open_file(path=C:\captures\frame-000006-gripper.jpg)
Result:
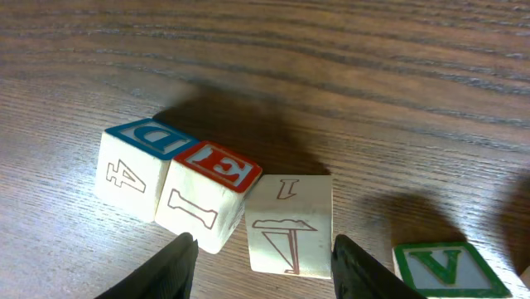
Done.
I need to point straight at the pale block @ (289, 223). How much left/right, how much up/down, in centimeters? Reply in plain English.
That's 1.0 cm to the right and 0.7 cm up.
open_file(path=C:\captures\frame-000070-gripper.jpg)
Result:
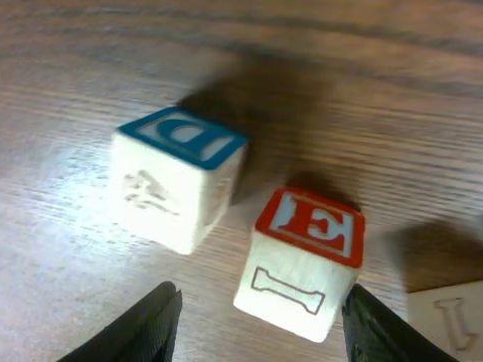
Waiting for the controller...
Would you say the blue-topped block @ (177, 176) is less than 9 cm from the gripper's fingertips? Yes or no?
yes
